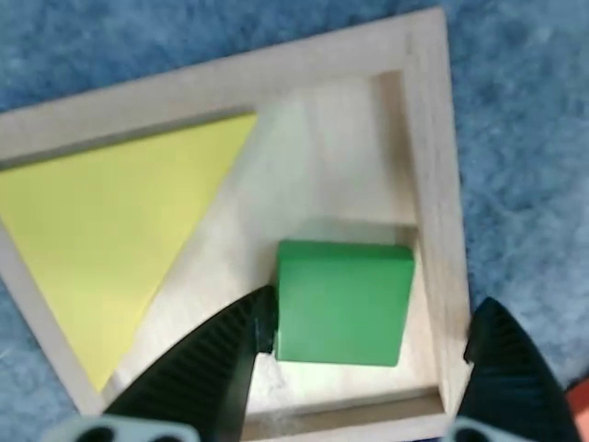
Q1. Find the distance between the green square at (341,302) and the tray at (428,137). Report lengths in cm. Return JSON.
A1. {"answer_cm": 4.8}

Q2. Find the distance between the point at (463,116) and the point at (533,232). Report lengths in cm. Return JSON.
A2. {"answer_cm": 3.7}

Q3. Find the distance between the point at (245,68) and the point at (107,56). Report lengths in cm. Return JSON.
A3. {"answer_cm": 3.2}

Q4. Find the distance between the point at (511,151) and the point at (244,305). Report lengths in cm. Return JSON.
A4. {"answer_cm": 7.6}

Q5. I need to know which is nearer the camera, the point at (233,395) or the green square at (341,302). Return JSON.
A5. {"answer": "point at (233,395)"}

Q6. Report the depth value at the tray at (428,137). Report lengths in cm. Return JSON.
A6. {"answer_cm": 9.0}

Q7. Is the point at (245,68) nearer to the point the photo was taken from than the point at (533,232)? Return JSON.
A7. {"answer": true}

